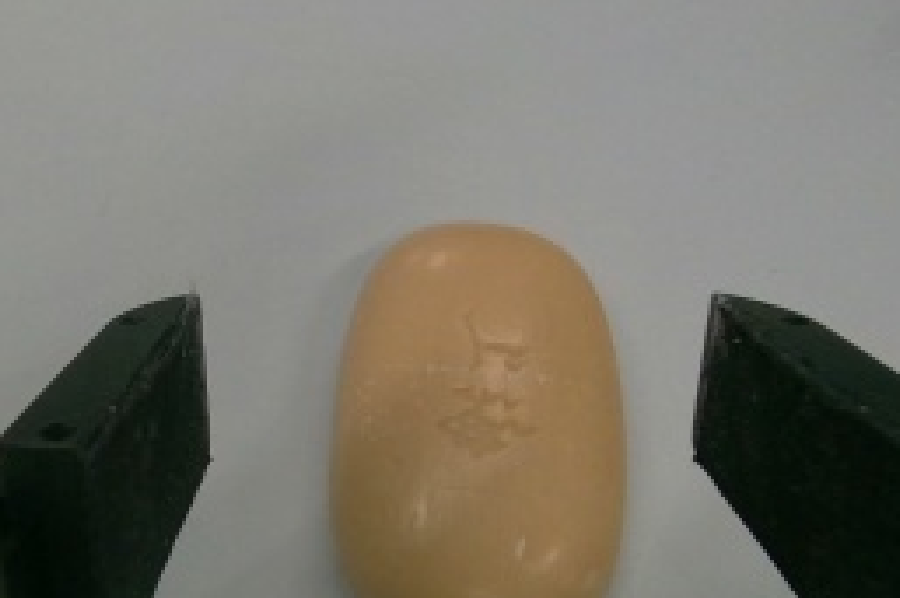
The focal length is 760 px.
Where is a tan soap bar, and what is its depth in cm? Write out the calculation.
Position in the image: (478, 463)
Opposite edges: (334, 442), (621, 442)
Span in pixels = 621 - 334 = 287 px
Physical span ~ 5.5 cm
Distance = focal length * physical span / span in pixels = 760 * 5.5 / 287 = 14.6 cm
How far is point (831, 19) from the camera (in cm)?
24.3
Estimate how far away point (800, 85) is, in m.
0.227
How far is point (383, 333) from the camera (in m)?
0.155
